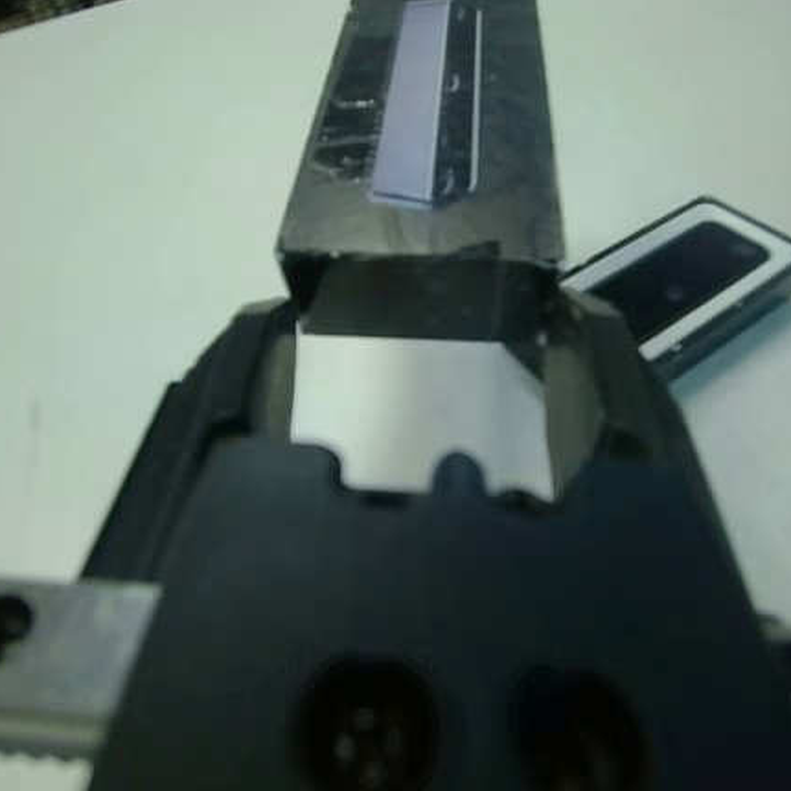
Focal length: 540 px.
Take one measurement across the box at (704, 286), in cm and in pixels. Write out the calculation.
Actual span ≈ 5.8 cm
Edges: (658, 219), (736, 332)
Span in pixels = sqrt((736 - 658)^2 + (332 - 219)^2) = 137 px
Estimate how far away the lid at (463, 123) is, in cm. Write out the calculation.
Actual span ≈ 5.3 cm
Edges: (316, 117), (548, 127)
Span in pixels = sqrt((548 - 316)^2 + (127 - 117)^2) = 232 px
Distance = focal length * actual span / span in pixels = 540 * 5.3 / 232 = 12.3 cm
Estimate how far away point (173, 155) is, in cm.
35.0
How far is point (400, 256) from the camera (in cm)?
10.3
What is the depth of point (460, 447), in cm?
19.9
